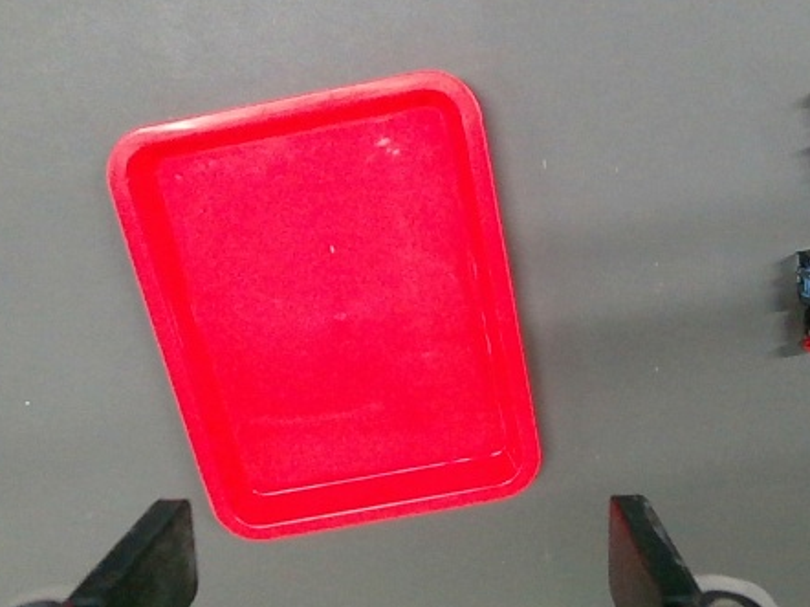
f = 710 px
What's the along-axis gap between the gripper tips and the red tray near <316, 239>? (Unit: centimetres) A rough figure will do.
38 centimetres in the pointing direction.
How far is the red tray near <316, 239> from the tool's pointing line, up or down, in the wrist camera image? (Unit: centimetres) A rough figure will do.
That's 6 centimetres up, gripper frame.
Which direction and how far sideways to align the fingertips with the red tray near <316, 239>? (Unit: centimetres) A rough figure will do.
Best guess: 9 centimetres left.
